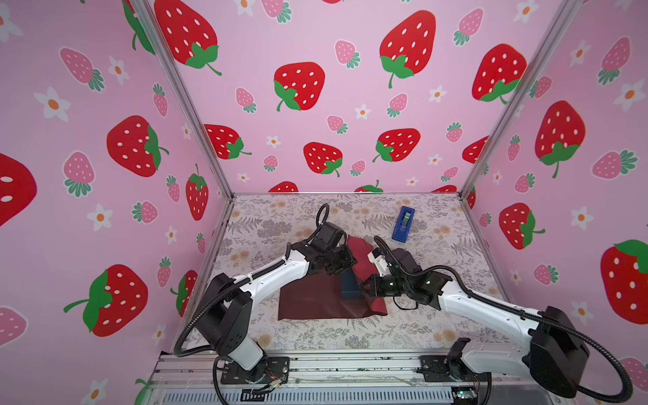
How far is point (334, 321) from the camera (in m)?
0.849
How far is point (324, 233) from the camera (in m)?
0.676
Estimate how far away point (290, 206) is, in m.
1.191
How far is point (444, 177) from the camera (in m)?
1.217
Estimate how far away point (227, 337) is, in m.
0.439
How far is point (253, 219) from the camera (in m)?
1.138
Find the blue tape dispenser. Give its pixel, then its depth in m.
(401, 229), 1.020 m
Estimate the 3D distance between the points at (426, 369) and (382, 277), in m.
0.319
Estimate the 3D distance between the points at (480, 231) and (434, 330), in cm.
57.6
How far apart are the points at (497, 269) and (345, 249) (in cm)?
71.2
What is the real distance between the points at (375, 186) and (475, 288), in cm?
62.4
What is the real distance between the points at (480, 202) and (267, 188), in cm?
105.5
